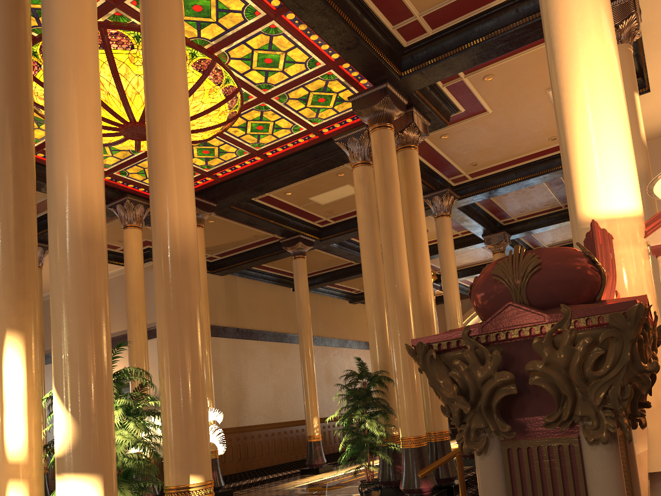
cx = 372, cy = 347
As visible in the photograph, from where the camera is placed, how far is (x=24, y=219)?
13.7ft

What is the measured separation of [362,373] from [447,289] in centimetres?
440

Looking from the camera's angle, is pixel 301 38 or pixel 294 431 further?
pixel 294 431

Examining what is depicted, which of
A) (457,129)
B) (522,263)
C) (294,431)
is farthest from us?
(294,431)

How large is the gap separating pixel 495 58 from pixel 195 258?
19.6 ft

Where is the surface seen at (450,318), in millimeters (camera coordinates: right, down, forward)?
(1612, -624, 11938)

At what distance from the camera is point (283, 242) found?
14170 millimetres

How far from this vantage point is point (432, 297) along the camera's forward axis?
859 centimetres

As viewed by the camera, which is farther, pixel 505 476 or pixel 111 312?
pixel 111 312

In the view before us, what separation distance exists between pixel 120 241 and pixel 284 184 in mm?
5513

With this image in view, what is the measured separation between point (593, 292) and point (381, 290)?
785 cm

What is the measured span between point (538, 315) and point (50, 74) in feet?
13.4

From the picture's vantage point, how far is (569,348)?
1.03 metres

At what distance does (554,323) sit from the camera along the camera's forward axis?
1.05 metres

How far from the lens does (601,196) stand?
277cm

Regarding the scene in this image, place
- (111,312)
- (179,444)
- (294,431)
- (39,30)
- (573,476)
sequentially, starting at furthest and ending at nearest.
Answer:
(294,431)
(111,312)
(39,30)
(179,444)
(573,476)

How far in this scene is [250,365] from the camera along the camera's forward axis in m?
17.6

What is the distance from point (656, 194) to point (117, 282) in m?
16.9

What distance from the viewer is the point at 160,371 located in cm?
430

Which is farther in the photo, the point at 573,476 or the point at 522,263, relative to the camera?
the point at 522,263

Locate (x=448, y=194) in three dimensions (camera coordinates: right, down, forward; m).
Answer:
(1.54, -3.29, 12.06)

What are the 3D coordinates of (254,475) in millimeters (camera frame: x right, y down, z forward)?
(-3140, 3387, 14903)

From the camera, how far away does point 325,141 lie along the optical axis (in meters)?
9.94
